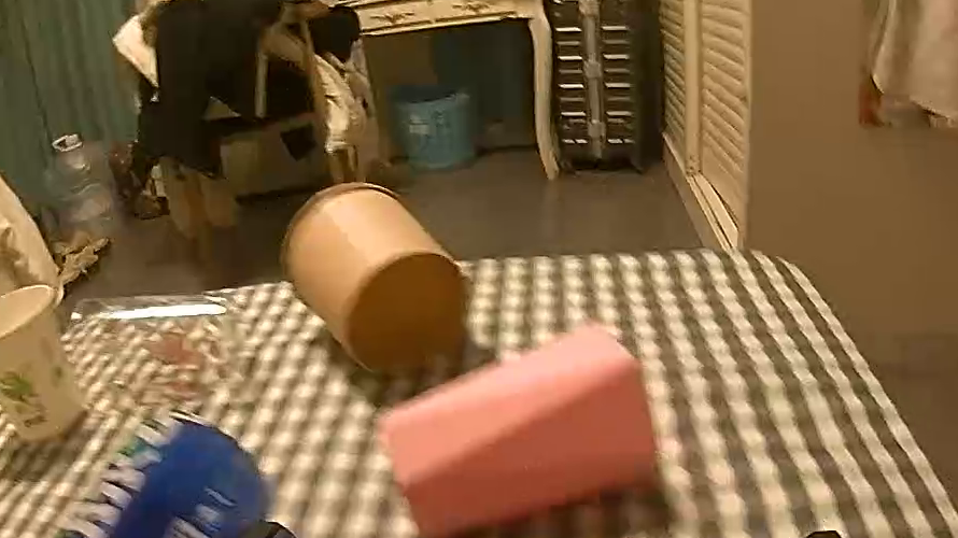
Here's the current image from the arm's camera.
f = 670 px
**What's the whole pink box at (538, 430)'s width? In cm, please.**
5.7 cm

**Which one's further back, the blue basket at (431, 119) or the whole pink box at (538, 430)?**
The blue basket

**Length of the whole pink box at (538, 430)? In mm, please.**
94 mm

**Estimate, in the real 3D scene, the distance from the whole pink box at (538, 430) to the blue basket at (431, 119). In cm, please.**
230.0 cm

